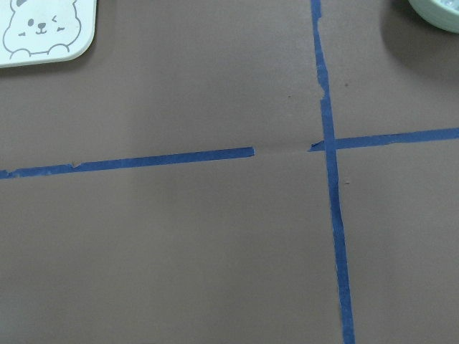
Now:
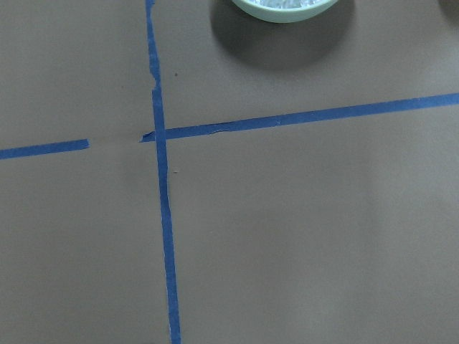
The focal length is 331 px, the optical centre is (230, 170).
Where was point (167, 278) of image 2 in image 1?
[340, 293]
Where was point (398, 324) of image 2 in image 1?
out of view
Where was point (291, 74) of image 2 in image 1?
out of view
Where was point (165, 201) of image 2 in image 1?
[336, 212]
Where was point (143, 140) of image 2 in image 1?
[312, 149]
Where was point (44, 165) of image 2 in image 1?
[208, 172]
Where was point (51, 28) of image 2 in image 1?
[216, 39]
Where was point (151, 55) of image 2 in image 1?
[319, 66]
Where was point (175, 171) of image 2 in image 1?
[347, 182]
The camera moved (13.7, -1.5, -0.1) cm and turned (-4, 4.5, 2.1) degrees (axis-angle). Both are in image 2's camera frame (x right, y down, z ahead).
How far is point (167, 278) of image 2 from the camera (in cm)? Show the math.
Same point in image 1: (340, 293)
Lens distortion: small
Corrected for the turn = (340, 293) rotated by (4, -4.5, -2.1) degrees = (313, 261)
Parallax in x = 313 - 167 = 146 px
Pixels from centre = 313 - 230 = 83 px
Depth = (focal length * move right - pixels from centre * move ahead) / parallax = (331 * 13.7 - 83 * (-0.1)) / 146 = (4534.7 - (-8.3)) / 146 = 4543 / 146 = 31.1 cm
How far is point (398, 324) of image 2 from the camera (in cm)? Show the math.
Same point in image 1: out of view, so can't triangulate
Depth by eye ~ 28.9 cm
